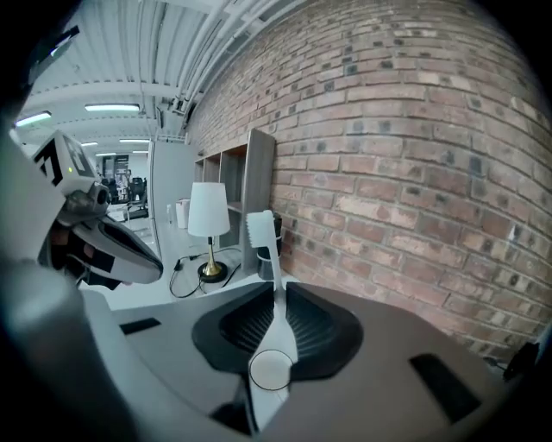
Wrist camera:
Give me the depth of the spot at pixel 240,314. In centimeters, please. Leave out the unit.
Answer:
6.1
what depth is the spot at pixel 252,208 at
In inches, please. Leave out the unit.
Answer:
20.3
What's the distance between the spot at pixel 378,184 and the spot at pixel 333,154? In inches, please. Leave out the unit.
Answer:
6.2
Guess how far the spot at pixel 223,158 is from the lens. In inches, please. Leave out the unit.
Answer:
23.4
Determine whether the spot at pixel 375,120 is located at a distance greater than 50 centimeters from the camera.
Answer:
No
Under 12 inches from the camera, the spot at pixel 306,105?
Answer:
No
